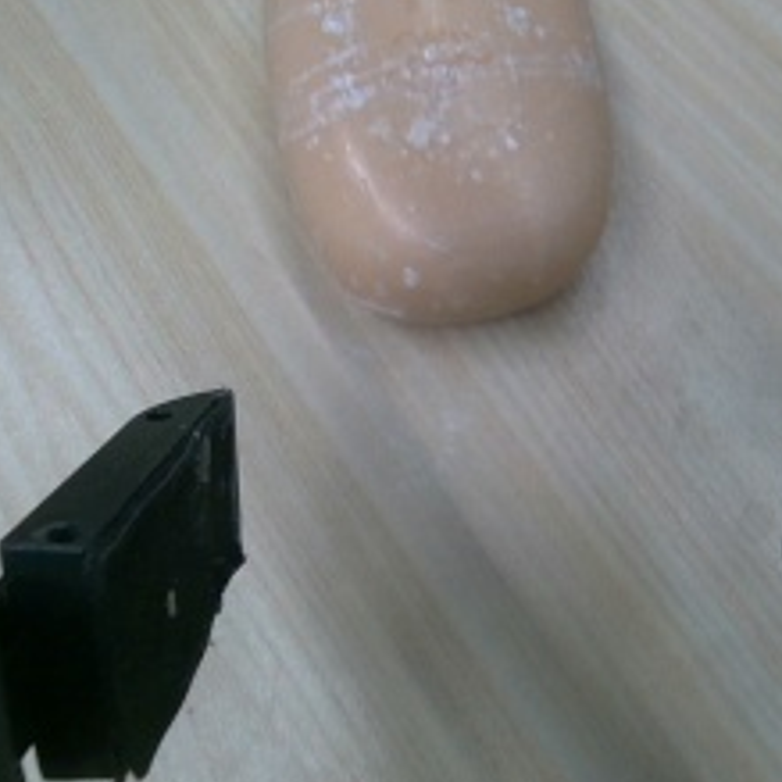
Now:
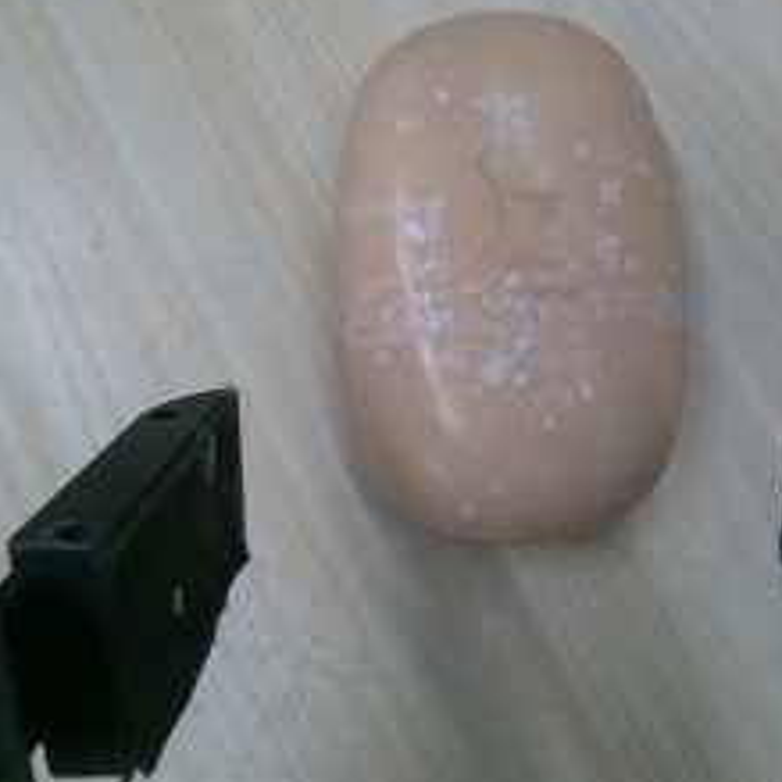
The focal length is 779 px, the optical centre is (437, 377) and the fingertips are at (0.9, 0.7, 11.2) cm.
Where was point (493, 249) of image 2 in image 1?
[408, 29]
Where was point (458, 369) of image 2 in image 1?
[385, 137]
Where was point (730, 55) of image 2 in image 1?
out of view
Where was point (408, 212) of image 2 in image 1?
[325, 10]
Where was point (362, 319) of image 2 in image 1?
[292, 114]
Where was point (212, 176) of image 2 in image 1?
[148, 47]
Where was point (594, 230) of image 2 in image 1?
[501, 3]
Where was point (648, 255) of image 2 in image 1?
[556, 23]
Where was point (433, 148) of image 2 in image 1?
out of view
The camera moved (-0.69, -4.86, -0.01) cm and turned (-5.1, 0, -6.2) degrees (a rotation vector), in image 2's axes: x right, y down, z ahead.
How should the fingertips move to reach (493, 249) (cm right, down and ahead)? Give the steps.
Match in image 1: (408, 29)
Lens distortion: small
Without the rotation = (408, 29) rotated by (5.1, 0, 6.2) degrees = (450, -59)
Disparity in y = -59 - 249 = -308 px
Pixels from centre = -59 - 377 = -436 px
Depth = (focal length * move down - pixels from centre * move ahead) / disparity = (779 * (-4.86) - (-436) * (-0.01)) / (-308) = (-3785.94 - 4.36) / (-308) = -3790.3 / (-308) = 12.3 cm
Right of the camera = (x - centre x) * depth / focal length = (493 - 437) * 12.3 / 779 = 0.9 cm
Down from the camera = (y - centre y) * depth / focal length = (249 - 377) * 12.3 / 779 = -2.0 cm
Offset = (right, down, depth) - fingertips = (0.9, -2.0, 12.3) - (0.9, 0.7, 11.2) = (0.0, -2.7, 1.1) cm
Is that point where the fingertips would close? no
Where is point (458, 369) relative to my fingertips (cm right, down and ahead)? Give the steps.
Match in image 1: (385, 137)
Lens distortion: small
Without the rotation = (385, 137) rotated by (5.1, 0, 6.2) degrees = (414, 54)
Disparity in y = 54 - 369 = -315 px
Pixels from centre = 54 - 377 = -323 px
Depth = (focal length * move down - pixels from centre * move ahead) / disparity = (779 * (-4.86) - (-323) * (-0.01)) / (-315) = (-3785.94 - 3.23) / (-315) = -3789.17 / (-315) = 12.0 cm
Right of the camera = (x - centre x) * depth / focal length = (458 - 437) * 12.0 / 779 = 0.3 cm
Down from the camera = (y - centre y) * depth / focal length = (369 - 377) * 12.0 / 779 = -0.1 cm
Offset = (right, down, depth) - fingertips = (0.3, -0.1, 12.0) - (0.9, 0.7, 11.2) = (-0.6, -0.8, 0.8) cm
Is that point where the fingertips would close? maybe
